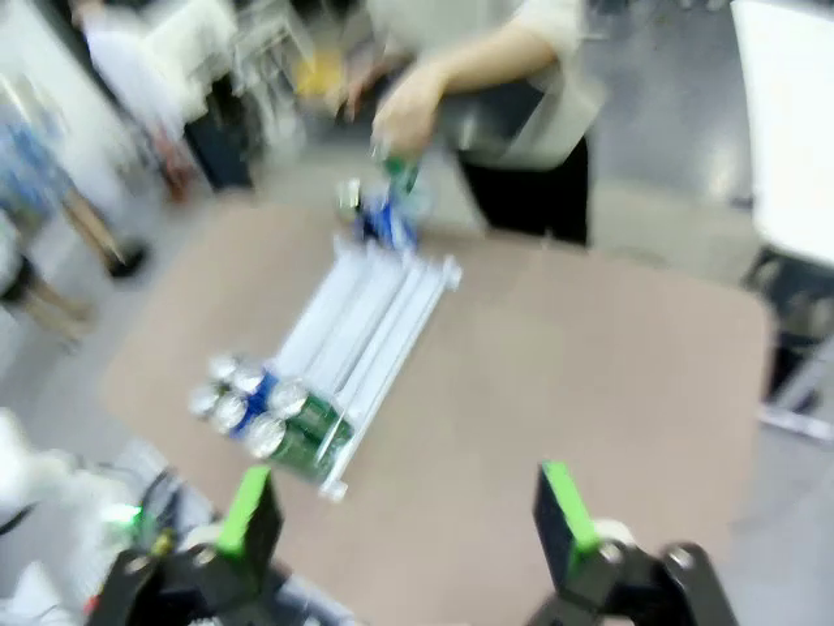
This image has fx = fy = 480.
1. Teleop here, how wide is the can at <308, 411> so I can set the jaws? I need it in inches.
In reality, the can at <308, 411> is 1.8in wide.
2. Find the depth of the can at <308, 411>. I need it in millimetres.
The can at <308, 411> lies at roughly 534mm from the camera.
